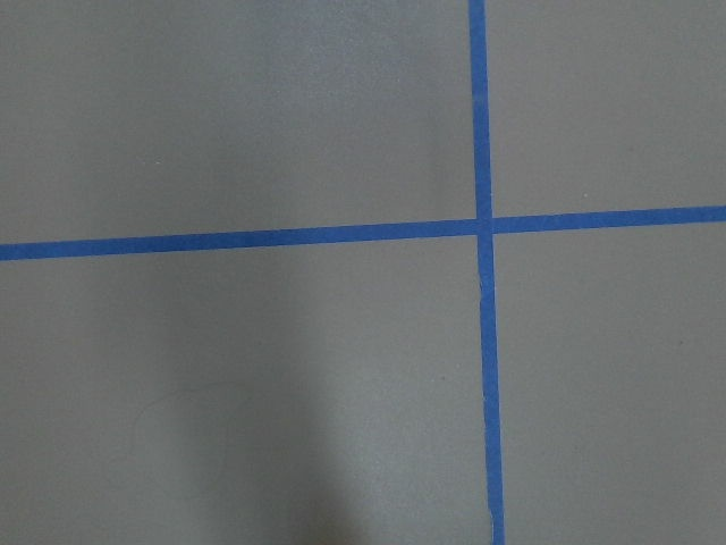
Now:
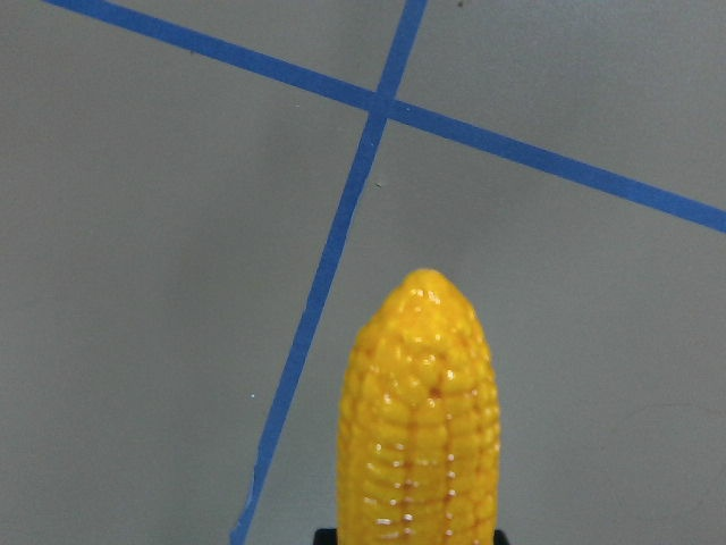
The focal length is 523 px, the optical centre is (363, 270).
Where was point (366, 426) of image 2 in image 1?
out of view
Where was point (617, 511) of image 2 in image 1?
[172, 500]
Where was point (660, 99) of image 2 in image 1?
[38, 175]
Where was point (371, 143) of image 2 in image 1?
out of view
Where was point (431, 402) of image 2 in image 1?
out of view
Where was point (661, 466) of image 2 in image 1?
[186, 448]
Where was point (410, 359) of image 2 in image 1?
out of view
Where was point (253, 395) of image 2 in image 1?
out of view
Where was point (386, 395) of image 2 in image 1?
out of view
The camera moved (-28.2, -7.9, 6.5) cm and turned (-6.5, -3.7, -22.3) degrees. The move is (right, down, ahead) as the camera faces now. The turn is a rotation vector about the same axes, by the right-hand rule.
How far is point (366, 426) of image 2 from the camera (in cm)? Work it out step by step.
Match in image 1: out of view, so can't triangulate
Estimated depth: about 14.4 cm
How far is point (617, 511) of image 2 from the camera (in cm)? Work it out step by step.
Match in image 1: (172, 500)
Lens distortion: small
Corrected for the turn = (172, 500) rotated by (6.5, 3.7, 22.3) degrees = (157, 352)
Shift in x = 157 - 617 = -460 px
Pixels from centre = 157 - 363 = -206 px
Depth = (focal length * move right - pixels from centre * move ahead) / shift = (523 * (-28.2) - (-206) * 6.5) / (-460) = (-14748.6 - (-1339)) / (-460) = -13409.6 / (-460) = 29.2 cm
